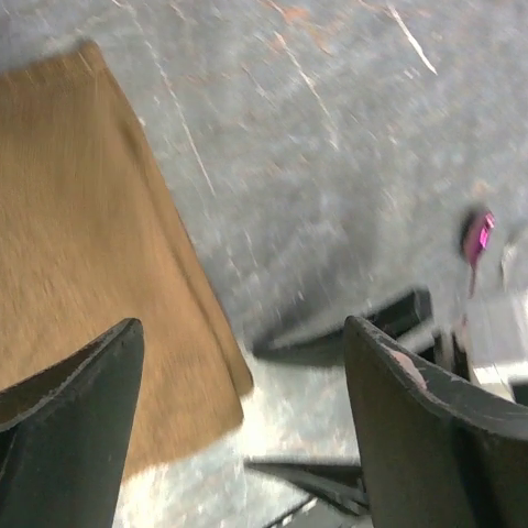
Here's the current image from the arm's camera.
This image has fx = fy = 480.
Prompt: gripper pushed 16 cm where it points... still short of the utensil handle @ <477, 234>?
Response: Yep.

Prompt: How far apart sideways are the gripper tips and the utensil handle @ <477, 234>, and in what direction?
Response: Probably 0.217 m right.

